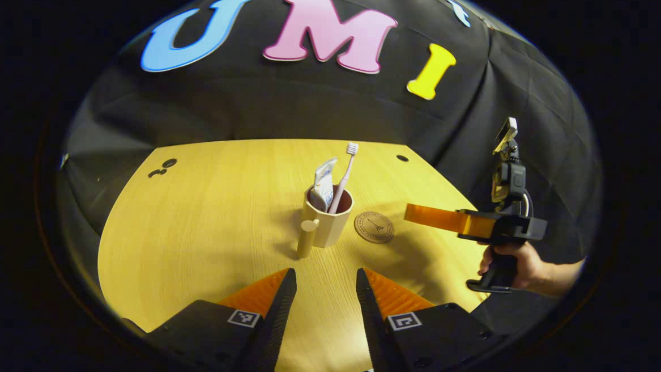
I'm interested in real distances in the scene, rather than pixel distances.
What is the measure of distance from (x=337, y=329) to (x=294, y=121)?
0.59 metres

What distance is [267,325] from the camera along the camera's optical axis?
6.1 centimetres

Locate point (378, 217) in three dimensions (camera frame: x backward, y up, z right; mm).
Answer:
(-376, -76, 103)

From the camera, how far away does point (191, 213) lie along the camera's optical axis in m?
0.28

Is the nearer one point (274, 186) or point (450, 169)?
point (274, 186)

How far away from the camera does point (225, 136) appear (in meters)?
0.49

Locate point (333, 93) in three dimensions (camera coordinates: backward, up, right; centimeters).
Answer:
(-47.9, 31.6, 0.9)

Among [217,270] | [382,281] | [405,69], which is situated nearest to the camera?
[382,281]

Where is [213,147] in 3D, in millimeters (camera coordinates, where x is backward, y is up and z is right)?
(-472, 140, -364)

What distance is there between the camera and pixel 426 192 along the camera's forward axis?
0.50m

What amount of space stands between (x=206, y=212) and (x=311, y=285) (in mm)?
248

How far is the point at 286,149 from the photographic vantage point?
53.5 centimetres

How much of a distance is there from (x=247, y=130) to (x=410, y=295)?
1.921 feet

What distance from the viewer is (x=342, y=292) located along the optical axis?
230 millimetres

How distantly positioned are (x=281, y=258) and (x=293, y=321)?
0.12 metres

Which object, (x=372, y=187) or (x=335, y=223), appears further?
(x=372, y=187)

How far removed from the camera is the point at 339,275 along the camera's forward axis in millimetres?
254

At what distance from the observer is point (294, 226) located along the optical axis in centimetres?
31.7

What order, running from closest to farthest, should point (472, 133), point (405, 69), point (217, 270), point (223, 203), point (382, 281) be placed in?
point (382, 281), point (217, 270), point (223, 203), point (405, 69), point (472, 133)

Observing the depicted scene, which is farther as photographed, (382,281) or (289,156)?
(289,156)

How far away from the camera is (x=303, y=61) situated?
1.227 ft

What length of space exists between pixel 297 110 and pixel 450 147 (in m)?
0.73

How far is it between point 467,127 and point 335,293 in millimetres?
935
